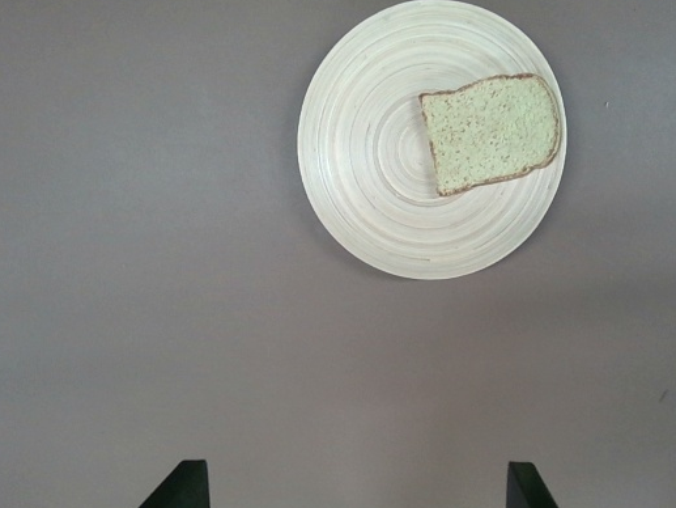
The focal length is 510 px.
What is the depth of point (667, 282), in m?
0.63
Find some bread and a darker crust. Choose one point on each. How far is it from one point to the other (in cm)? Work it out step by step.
Bread: at (492, 127), depth ≈ 56.0 cm
Darker crust: at (526, 75), depth ≈ 53.9 cm
Offset in the image plane ≈ 5.9 cm
Depth offset = 56.0 − 53.9 = 2.1 cm
Straight-line distance = √(offset in the image plane² + depth offset²) = √(5.9² + 2.1²) = 6.3 cm
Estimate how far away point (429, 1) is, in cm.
53.7
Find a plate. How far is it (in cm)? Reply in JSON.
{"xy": [364, 149], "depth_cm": 59.7}
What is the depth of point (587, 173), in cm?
60.7
